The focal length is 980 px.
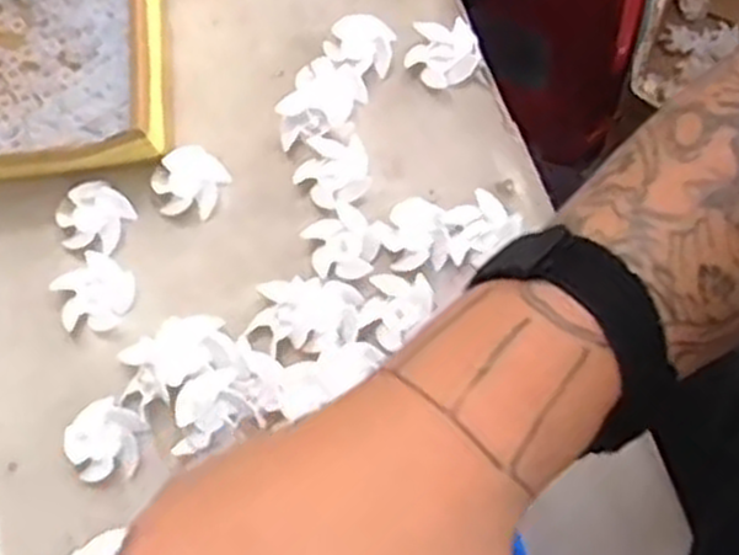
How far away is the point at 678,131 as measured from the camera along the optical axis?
12.30 inches

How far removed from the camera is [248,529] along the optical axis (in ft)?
0.782

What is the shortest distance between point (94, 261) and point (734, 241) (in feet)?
1.133

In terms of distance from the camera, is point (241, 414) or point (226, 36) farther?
point (226, 36)

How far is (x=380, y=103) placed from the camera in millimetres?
546

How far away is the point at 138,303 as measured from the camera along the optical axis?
0.528 m

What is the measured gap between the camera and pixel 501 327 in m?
0.270

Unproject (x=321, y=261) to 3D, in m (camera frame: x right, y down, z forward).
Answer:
(-0.025, -0.009, 0.523)

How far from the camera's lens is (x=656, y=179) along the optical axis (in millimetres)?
300

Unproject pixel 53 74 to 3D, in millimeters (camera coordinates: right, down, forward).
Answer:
(-177, -115, 553)

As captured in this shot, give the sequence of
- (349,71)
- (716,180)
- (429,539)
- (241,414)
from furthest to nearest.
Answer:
(349,71) → (241,414) → (716,180) → (429,539)

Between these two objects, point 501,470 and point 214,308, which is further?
point 214,308

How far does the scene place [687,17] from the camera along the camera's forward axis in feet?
4.558

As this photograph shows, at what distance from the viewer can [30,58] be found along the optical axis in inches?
21.94

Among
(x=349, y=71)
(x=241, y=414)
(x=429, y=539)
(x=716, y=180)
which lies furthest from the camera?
(x=349, y=71)

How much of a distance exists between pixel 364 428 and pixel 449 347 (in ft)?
0.110

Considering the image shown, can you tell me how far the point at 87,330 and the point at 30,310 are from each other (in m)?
0.034

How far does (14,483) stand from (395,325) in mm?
204

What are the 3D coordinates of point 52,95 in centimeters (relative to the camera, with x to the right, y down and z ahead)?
(-17.6, -10.2, 54.9)

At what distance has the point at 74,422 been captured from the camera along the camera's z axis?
0.505m

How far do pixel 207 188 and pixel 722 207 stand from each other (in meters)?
0.313

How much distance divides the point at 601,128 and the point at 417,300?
0.906 meters

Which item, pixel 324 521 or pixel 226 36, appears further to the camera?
pixel 226 36
